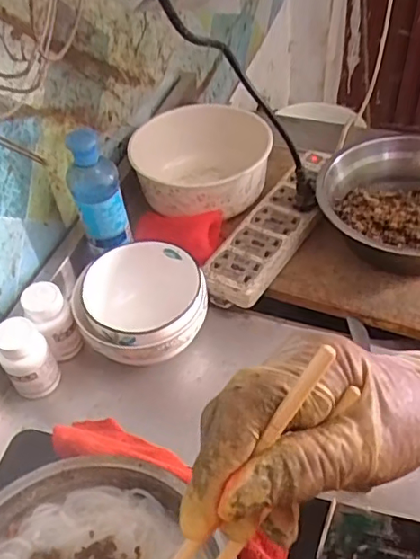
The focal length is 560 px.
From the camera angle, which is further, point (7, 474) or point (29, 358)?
point (29, 358)

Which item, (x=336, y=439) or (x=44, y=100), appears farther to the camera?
(x=44, y=100)

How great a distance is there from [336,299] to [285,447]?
393 millimetres

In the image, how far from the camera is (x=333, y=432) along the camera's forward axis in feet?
0.63

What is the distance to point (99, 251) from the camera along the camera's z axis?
58.9 centimetres

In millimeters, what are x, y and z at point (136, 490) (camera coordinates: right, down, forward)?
(-50, 142, 366)

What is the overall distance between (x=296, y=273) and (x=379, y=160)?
0.17 meters

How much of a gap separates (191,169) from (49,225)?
0.709 feet

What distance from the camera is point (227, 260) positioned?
0.59 meters

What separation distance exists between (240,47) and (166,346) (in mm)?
796

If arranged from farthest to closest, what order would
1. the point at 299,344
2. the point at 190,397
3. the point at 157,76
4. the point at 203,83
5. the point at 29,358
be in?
the point at 203,83, the point at 157,76, the point at 190,397, the point at 29,358, the point at 299,344

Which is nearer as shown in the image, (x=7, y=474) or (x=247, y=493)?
(x=247, y=493)

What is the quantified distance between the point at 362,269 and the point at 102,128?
12.95 inches

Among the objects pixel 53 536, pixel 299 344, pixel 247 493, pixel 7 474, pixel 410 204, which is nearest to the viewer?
pixel 247 493

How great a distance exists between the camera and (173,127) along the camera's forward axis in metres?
0.68

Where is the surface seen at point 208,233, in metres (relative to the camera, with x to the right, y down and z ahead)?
(-0.002, -0.050, 0.613)

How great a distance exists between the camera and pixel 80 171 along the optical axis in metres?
0.53

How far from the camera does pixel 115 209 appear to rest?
0.56m

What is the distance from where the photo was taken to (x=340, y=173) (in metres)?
0.61

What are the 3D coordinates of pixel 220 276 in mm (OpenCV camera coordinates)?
(11, -3, 569)

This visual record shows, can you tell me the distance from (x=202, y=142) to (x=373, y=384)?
0.55 metres

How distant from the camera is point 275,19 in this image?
1.24 m

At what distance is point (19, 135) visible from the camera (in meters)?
0.51
